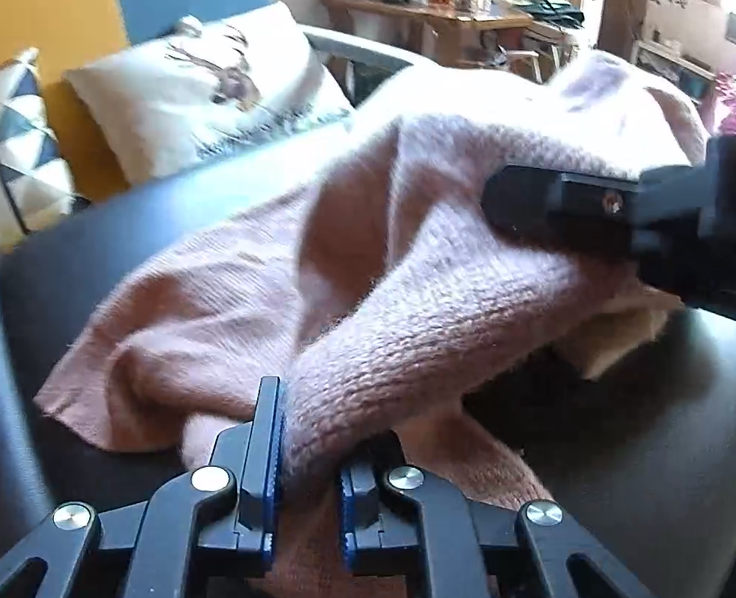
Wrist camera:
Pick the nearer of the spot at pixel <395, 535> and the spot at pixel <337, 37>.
The spot at pixel <395, 535>
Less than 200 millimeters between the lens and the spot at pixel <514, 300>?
Yes
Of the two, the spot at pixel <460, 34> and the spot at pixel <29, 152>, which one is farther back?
The spot at pixel <460, 34>
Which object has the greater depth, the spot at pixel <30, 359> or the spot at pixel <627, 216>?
The spot at pixel <30, 359>
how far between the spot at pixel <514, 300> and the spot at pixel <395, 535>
About 54 millimeters
